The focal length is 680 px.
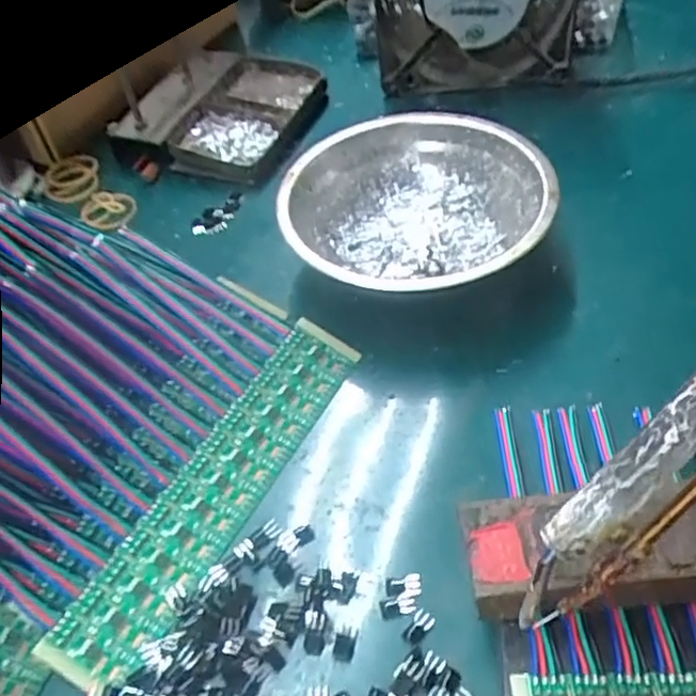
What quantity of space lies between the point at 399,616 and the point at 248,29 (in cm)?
47.7

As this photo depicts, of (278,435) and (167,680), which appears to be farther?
(278,435)

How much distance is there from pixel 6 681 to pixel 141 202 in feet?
0.851

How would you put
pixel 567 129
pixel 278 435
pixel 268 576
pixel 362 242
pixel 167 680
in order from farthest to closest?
pixel 567 129
pixel 362 242
pixel 278 435
pixel 268 576
pixel 167 680

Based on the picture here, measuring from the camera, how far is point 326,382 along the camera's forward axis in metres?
0.295

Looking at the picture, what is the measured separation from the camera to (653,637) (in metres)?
0.204

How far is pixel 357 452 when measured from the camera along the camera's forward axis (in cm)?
27.5

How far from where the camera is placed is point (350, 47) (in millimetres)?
478

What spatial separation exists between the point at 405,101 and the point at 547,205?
0.600ft

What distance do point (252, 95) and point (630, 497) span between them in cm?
36.4

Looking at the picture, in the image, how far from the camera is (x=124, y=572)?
24.0cm

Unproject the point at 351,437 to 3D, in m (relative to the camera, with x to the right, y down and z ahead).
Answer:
(0.002, 0.037, 0.280)

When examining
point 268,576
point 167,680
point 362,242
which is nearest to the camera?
point 167,680

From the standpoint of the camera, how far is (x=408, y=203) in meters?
0.354

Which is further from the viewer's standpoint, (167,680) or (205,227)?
(205,227)

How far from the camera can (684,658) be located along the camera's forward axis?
0.656 feet

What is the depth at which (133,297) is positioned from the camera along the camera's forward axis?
0.293 metres

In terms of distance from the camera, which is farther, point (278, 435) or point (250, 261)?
point (250, 261)

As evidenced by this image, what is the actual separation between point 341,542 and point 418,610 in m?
0.037

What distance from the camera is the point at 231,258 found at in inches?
14.12

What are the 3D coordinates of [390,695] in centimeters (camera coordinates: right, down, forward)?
(1.3, 11.0, 21.5)

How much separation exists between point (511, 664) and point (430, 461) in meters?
0.082

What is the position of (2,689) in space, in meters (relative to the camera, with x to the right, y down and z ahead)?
(-0.112, 0.110, 0.220)
